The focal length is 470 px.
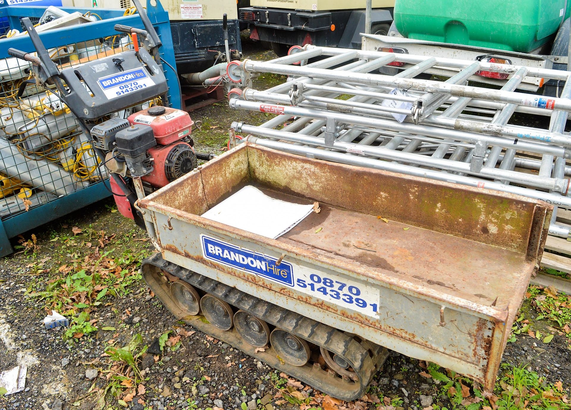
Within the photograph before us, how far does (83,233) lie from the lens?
15.1 ft

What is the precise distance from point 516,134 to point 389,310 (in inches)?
59.0

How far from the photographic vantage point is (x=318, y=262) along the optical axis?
2.33 metres

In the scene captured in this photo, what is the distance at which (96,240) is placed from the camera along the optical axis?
450 centimetres

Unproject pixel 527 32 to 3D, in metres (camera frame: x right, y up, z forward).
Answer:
(2.36, 1.68, 4.61)

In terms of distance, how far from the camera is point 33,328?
348 cm

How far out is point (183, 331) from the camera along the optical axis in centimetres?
338

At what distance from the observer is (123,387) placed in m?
2.98

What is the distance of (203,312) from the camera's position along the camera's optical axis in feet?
11.0

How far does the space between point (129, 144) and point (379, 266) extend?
186 cm

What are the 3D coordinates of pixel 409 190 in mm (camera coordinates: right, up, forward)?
(834, 100, 3170)

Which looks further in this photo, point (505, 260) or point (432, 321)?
point (505, 260)

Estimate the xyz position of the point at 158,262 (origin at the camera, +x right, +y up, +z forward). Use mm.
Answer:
(-889, -399, 3305)

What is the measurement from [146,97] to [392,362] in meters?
2.70

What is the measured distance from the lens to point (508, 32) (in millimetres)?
4723

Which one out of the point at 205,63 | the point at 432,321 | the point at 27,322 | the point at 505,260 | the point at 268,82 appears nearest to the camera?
the point at 432,321

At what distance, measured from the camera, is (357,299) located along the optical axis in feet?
7.68

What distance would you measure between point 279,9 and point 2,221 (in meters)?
5.79

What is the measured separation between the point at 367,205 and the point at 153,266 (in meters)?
1.62

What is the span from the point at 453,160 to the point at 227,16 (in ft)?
15.3

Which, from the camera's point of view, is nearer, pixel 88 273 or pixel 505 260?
pixel 505 260

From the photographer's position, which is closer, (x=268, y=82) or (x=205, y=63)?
(x=205, y=63)

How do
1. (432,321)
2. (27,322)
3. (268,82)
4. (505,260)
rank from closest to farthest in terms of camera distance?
(432,321), (505,260), (27,322), (268,82)
